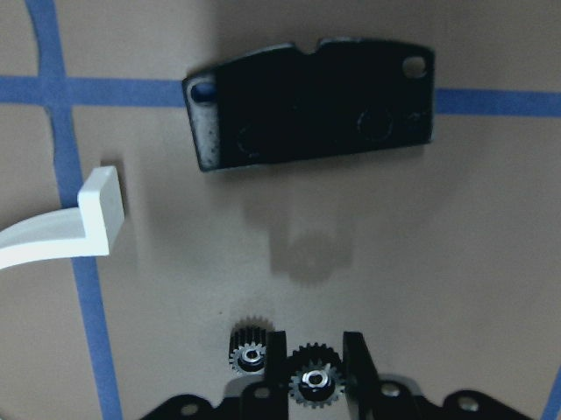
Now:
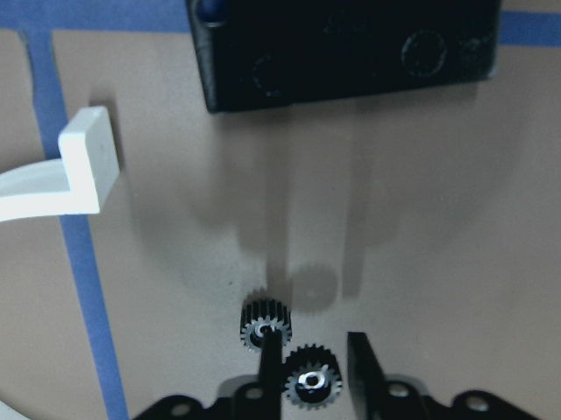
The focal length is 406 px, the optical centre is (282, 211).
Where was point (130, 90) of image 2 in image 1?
[135, 152]
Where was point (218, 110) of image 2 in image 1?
[209, 169]
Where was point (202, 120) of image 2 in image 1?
[195, 176]
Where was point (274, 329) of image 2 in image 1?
[259, 354]
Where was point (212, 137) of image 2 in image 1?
[204, 189]
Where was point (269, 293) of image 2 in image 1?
[254, 321]
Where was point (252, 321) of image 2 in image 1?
[240, 347]
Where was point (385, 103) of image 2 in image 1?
[348, 160]
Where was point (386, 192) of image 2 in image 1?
[352, 232]
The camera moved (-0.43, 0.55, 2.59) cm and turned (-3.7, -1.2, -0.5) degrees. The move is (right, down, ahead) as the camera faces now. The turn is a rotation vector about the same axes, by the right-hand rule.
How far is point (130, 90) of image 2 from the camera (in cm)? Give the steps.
In image 1: (135, 152)
Lens distortion: small
Corrected for the turn = (135, 152) rotated by (3.7, 1.2, 0.5) degrees = (144, 124)
Shift in y = 124 - 90 = 34 px
Pixels from centre = 124 - 211 = -87 px
Depth = (focal length × move down - pixels from centre × move ahead) / shift = (406 × 0.55 - (-87) × 2.59) / 34 = (223.3 - (-225.33)) / 34 = 448.63 / 34 = 13.2 cm
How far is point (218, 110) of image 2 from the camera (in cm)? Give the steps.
In image 1: (209, 169)
Lens distortion: small
Corrected for the turn = (209, 169) rotated by (3.7, 1.2, 0.5) degrees = (218, 142)
Shift in y = 142 - 110 = 32 px
Pixels from centre = 142 - 211 = -69 px
Depth = (focal length × move down - pixels from centre × move ahead) / shift = (406 × 0.55 - (-69) × 2.59) / 32 = (223.3 - (-178.71)) / 32 = 402.01 / 32 = 12.6 cm
